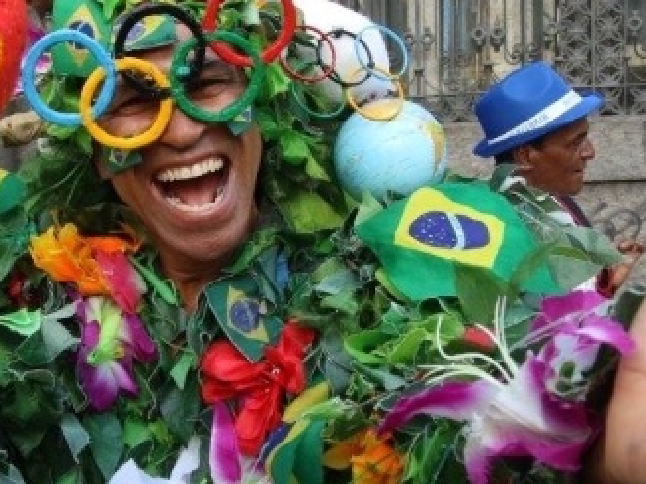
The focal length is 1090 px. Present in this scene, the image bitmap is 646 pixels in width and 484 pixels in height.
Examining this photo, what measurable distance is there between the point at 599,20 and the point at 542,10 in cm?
25

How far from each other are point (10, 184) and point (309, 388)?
706 millimetres

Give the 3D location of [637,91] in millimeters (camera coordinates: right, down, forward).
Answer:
(1371, -666, 4907)

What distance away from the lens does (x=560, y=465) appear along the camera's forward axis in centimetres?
113

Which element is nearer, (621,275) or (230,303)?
(230,303)

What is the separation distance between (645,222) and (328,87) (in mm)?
3218

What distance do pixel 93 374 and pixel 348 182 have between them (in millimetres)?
538

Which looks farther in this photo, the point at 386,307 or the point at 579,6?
the point at 579,6

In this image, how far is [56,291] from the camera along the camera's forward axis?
5.95 feet

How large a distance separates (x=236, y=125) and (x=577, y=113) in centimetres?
178

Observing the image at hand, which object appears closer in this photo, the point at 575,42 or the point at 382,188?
the point at 382,188

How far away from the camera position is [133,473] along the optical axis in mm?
1726

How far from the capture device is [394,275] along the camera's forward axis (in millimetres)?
1703

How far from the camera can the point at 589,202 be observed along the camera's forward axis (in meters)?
4.90

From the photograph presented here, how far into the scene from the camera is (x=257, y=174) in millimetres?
1907

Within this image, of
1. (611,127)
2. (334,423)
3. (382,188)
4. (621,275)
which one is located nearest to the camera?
(334,423)

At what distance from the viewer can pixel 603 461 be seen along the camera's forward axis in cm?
111

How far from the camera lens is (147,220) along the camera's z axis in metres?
1.82

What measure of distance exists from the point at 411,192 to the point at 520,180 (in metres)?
0.22

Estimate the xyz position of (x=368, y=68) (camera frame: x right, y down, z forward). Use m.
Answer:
(0.08, -0.31, 1.96)

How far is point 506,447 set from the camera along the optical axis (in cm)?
120

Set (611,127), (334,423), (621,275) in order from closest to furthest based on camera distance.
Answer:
(334,423) < (621,275) < (611,127)

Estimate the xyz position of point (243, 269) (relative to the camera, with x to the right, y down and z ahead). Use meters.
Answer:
(-0.14, 0.05, 1.85)
